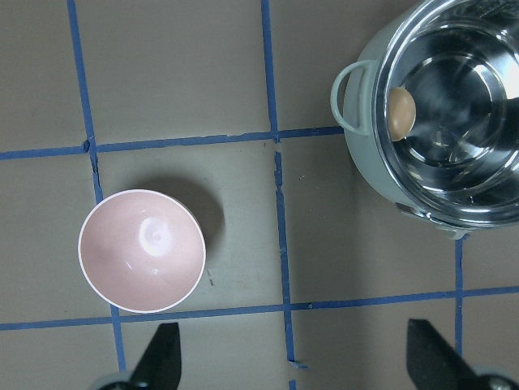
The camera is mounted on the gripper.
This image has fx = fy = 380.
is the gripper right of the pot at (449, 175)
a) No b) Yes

a

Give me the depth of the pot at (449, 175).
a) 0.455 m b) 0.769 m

a

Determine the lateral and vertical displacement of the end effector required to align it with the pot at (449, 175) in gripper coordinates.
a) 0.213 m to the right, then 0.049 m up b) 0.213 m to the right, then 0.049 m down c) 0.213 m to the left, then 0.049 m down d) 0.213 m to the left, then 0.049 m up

a

